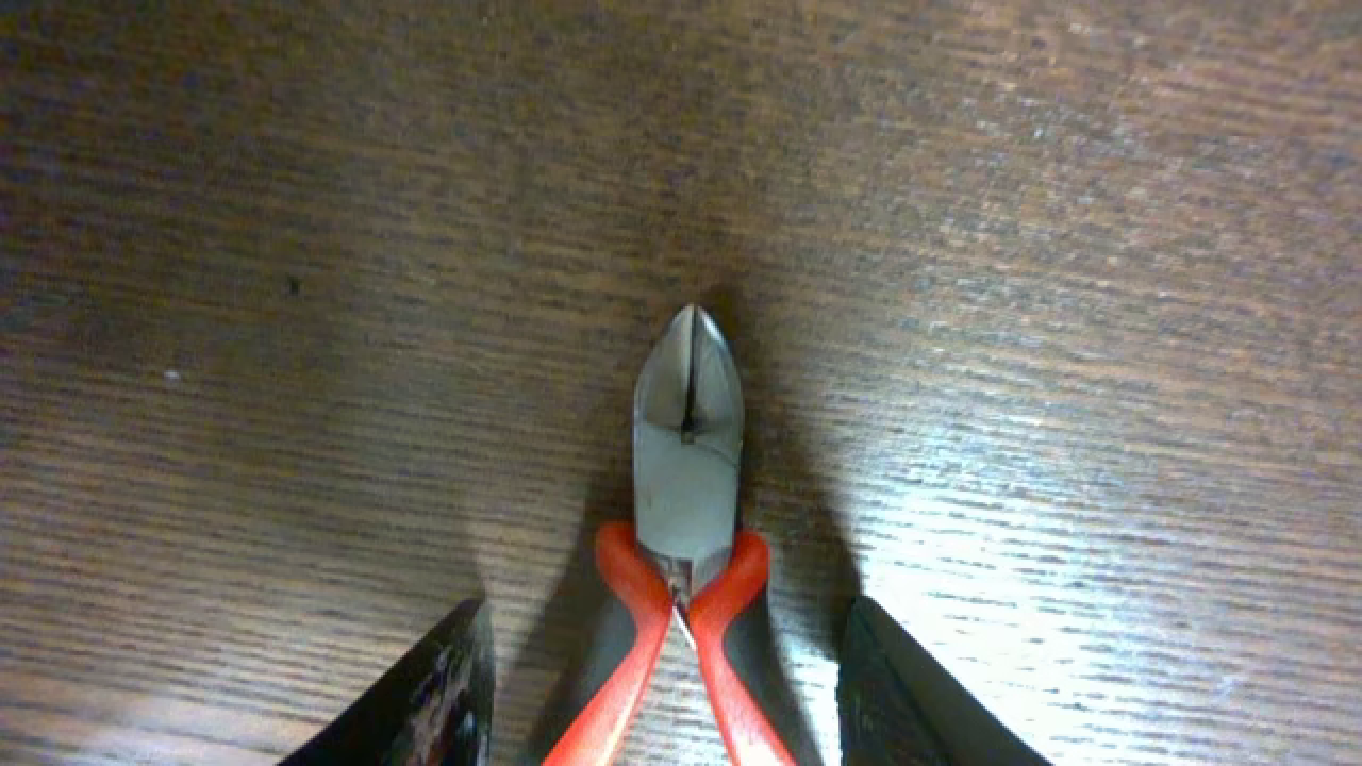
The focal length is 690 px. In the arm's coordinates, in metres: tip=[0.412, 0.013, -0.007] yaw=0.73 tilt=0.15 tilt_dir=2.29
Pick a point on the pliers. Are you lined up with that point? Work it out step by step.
Pliers: at (684, 564)
Where the gripper would land: (673, 634)
Offset right in the picture ≈ 0.001 m
Offset up in the picture ≈ 0.012 m
Picture right, in the arm's axes = (cos(yaw), sin(yaw)) = (cos(0.73), sin(0.73)) = (0.745, 0.667)
Picture up, in the arm's axes = (-sin(yaw), cos(yaw)) = (-0.667, 0.745)
Move = offset right × picture right + offset up × picture up = 0.001 × (0.745, 0.667) + 0.012 × (-0.667, 0.745) = (-0.007, 0.010) m
New position = tip + move = (0.412, 0.013) + (-0.007, 0.010) = (0.405, 0.023) m
Distance to move = √((-0.007)² + 0.010²) = 0.012 m
Lined up (within 0.02 m)? 0.012 < 0.02, so yes
